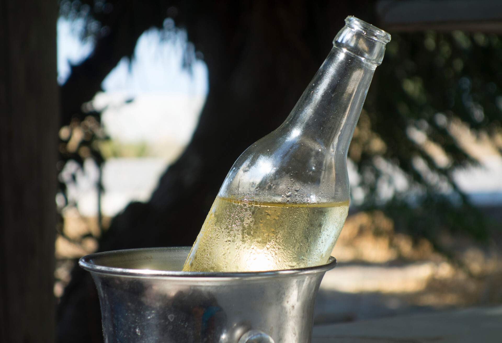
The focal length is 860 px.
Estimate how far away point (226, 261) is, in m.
0.469
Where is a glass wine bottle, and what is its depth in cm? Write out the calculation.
Position in the image: (295, 171)
Opposite edges: (235, 269), (378, 28)
Size in pixels = √((378 - 235)² + (269 - 28)²) = 280 px
Actual size ≈ 15.7 cm
Depth = focal length × actual size / size in pixels = 860 × 15.7 / 280 = 48.2 cm
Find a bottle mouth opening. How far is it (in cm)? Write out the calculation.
Position in the image: (368, 29)
Opposite edges: (345, 18), (390, 40)
Size in pixels = √((390 - 345)² + (40 - 18)²) = 50 px
Actual size ≈ 2.7 cm
Depth = focal length × actual size / size in pixels = 860 × 2.7 / 50 = 46.4 cm
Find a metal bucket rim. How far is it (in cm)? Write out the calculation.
Position in the image: (188, 274)
Opposite edges: (78, 262), (331, 268)
Size in pixels = √((331 - 78)² + (268 - 262)²) = 253 px
Actual size ≈ 11.5 cm
Depth = focal length × actual size / size in pixels = 860 × 11.5 / 253 = 39.1 cm
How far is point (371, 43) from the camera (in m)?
0.469
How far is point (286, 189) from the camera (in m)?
0.477
